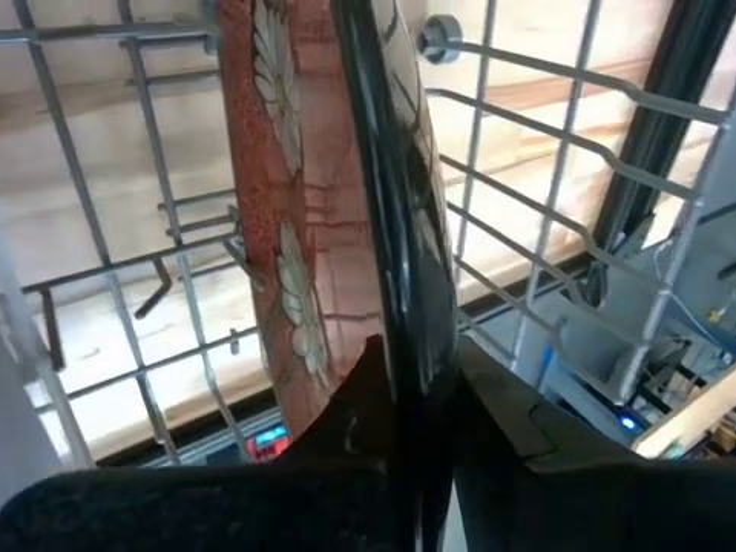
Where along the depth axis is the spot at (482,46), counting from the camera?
276 millimeters

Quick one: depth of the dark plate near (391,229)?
72 millimeters

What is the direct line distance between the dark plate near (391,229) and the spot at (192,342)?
258 millimeters

